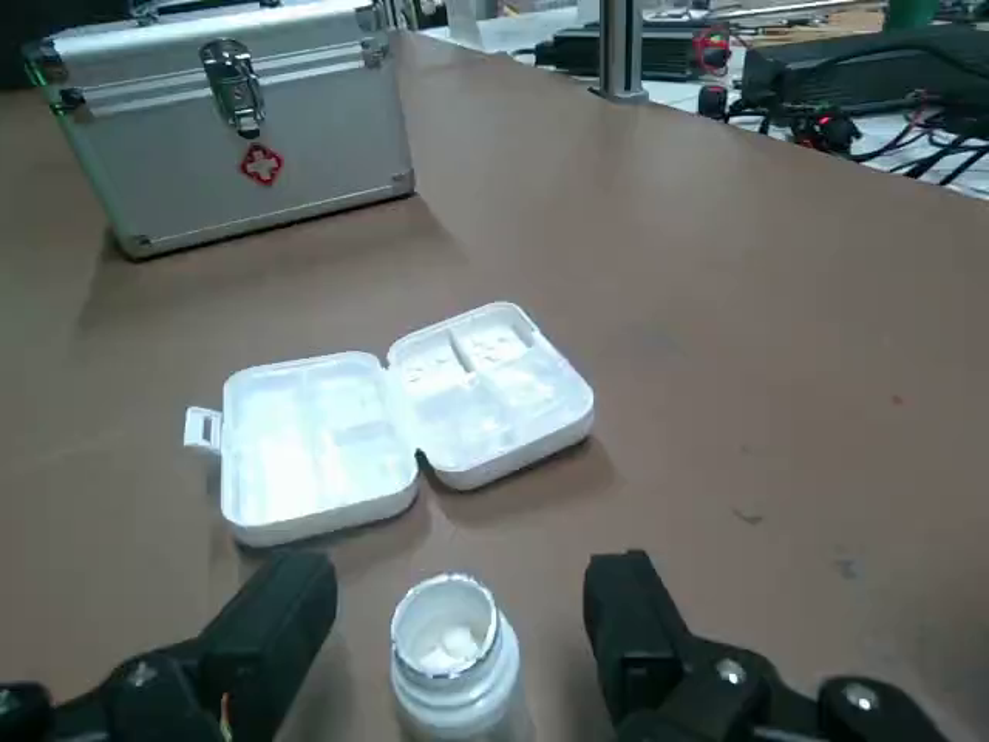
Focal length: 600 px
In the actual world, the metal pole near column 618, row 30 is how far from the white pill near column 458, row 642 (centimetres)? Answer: 75.5
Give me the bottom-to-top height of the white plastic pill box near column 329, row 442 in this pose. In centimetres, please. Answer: 3.0
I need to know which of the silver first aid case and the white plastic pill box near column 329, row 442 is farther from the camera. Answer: silver first aid case
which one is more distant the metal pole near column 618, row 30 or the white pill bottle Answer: metal pole
